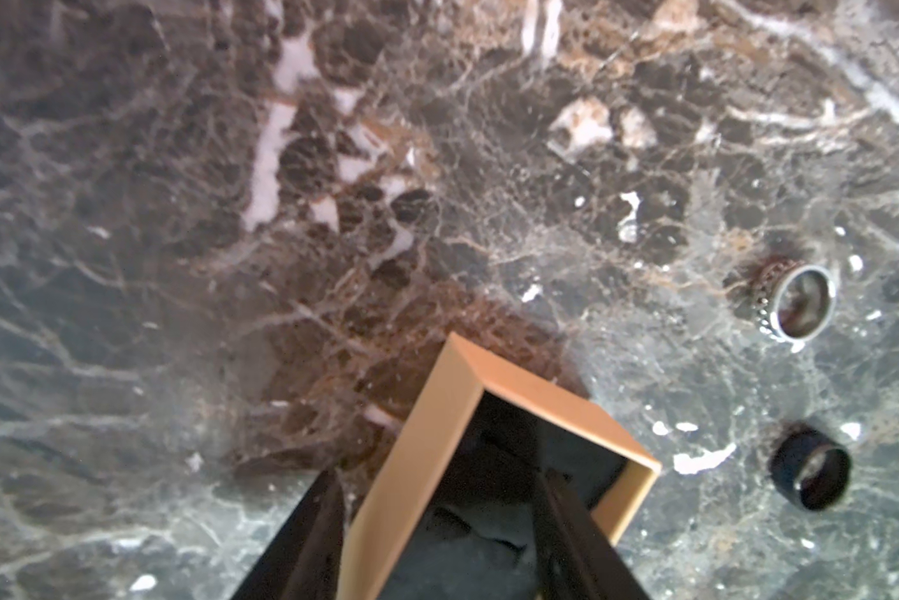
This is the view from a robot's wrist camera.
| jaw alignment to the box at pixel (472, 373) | right by 0.3 in / up by 1.1 in |
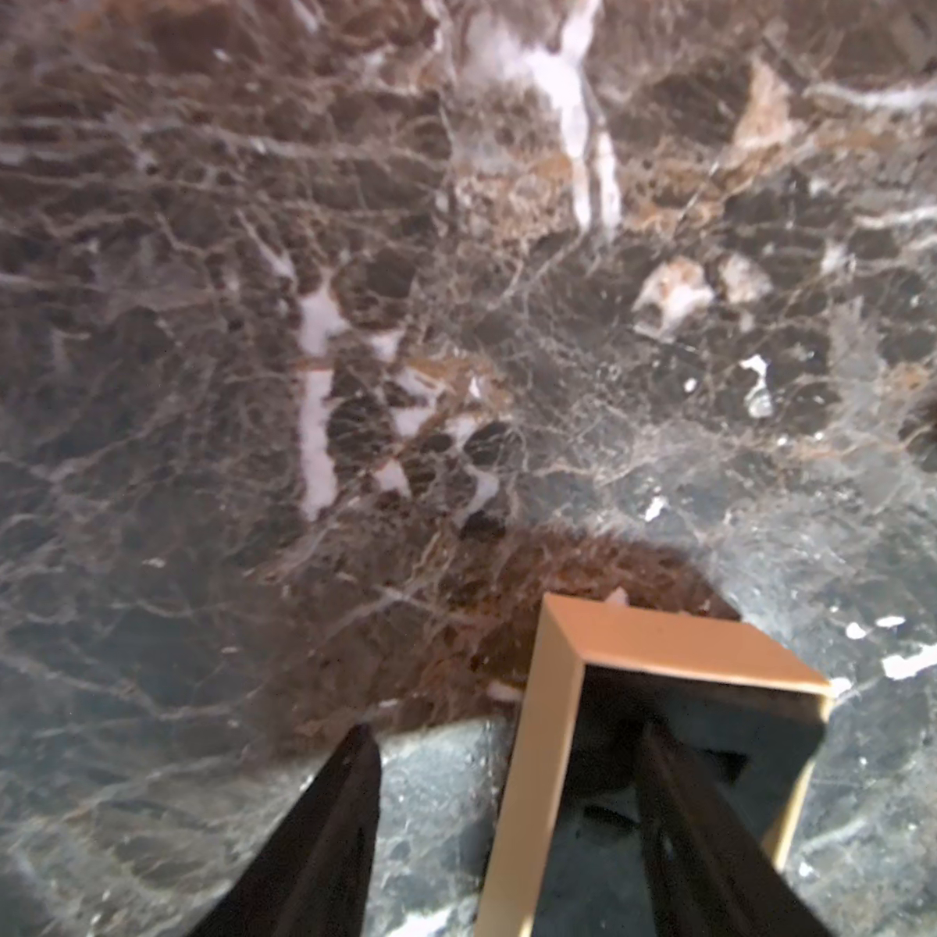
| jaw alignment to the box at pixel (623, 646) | right by 0.8 in / up by 0.7 in |
